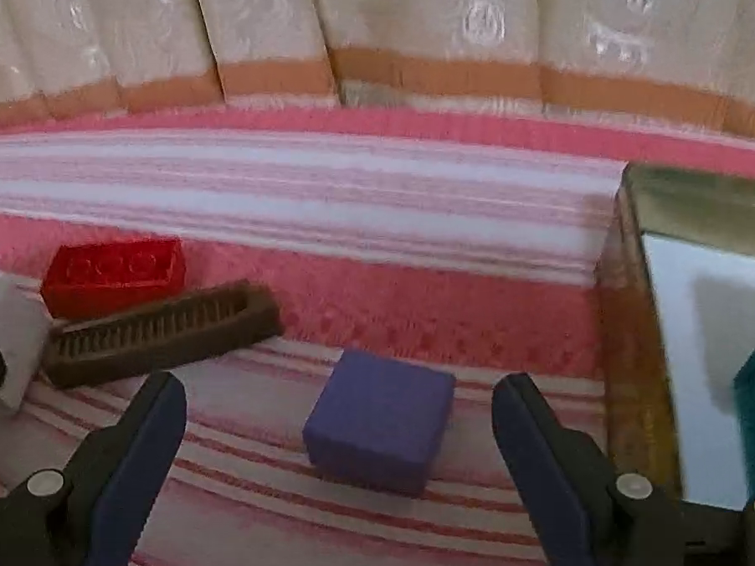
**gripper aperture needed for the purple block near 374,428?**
4.0 centimetres

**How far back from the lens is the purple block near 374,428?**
14.6 centimetres

